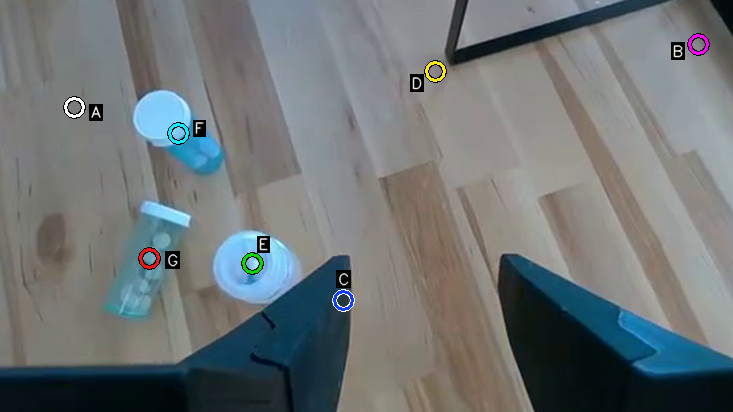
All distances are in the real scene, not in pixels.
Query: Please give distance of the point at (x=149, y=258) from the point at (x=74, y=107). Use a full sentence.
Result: Measured point to point, the point at (x=149, y=258) and the point at (x=74, y=107) are 0.121 m apart.
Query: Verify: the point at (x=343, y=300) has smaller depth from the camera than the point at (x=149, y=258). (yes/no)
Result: yes
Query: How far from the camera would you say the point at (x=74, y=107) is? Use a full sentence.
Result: The point at (x=74, y=107) has a depth from the camera of 0.295 m.
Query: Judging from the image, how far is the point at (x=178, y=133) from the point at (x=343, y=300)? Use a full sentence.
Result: Between the point at (x=178, y=133) and the point at (x=343, y=300), the distance is 0.172 m.
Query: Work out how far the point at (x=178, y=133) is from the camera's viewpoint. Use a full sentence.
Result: The point at (x=178, y=133) sits 0.226 m from the camera.
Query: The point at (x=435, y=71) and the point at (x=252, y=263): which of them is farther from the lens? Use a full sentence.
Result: In terms of distance to the camera, between the point at (x=435, y=71) and the point at (x=252, y=263) the larger belongs to the point at (x=435, y=71).
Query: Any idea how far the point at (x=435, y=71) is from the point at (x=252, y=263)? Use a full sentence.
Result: Measured in 3D, the distance from the point at (x=435, y=71) to the point at (x=252, y=263) is 0.177 m.
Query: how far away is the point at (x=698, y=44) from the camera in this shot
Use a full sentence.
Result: The depth of the point at (x=698, y=44) is 0.296 m.
